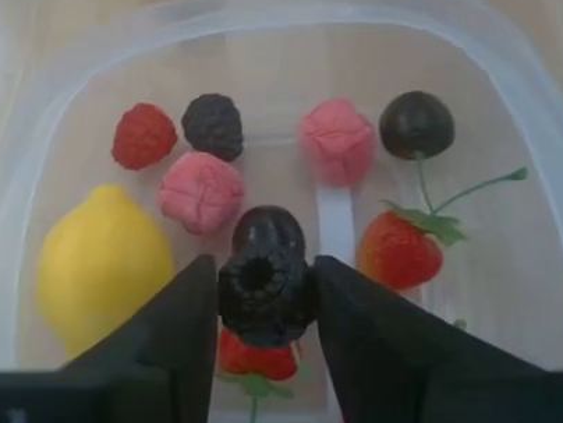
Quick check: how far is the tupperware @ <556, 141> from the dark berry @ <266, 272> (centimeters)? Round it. 15 centimetres
